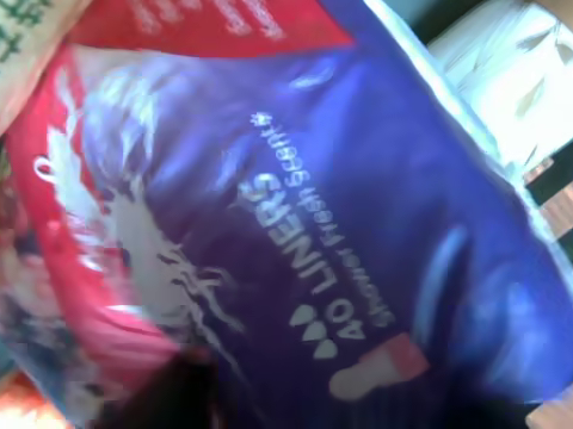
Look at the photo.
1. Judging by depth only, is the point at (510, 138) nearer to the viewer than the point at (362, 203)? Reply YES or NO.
NO
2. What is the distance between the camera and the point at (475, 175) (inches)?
approx. 2.7 inches
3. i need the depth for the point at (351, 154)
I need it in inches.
approx. 2.9 inches
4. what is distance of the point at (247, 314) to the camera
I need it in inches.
approx. 3.0 inches
